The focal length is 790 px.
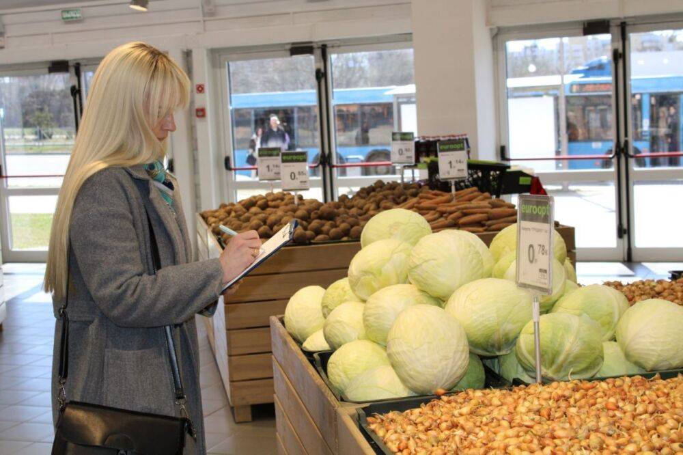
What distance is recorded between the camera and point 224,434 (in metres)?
4.27

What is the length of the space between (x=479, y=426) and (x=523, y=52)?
7.97 metres

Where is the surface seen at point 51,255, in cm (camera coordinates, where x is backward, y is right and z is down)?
(-186, -69, 7)

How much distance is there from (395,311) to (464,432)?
619 mm

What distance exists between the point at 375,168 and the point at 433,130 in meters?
2.13

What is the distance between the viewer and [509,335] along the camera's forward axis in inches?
80.9

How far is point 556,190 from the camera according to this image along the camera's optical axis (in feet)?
30.1

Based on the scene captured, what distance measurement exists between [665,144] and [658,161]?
0.65ft

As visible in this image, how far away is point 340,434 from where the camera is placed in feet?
5.98

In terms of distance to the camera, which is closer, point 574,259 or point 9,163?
point 574,259

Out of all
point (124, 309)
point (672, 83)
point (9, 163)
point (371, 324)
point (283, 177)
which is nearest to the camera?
point (124, 309)

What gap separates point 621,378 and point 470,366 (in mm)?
382

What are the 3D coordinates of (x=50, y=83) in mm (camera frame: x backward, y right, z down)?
(-10609, -3930, -1949)

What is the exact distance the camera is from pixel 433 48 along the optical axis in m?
7.59

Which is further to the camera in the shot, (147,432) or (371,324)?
(371,324)

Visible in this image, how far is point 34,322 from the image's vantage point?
739 centimetres

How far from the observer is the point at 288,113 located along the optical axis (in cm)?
998

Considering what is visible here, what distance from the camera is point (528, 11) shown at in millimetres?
8516

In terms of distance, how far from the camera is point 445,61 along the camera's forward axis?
7.58m

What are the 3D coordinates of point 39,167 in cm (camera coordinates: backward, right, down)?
(-1095, -420, -83)

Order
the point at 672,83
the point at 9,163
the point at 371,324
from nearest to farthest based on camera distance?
the point at 371,324
the point at 672,83
the point at 9,163

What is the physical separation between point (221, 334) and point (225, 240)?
673mm

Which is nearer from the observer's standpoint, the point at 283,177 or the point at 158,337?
the point at 158,337
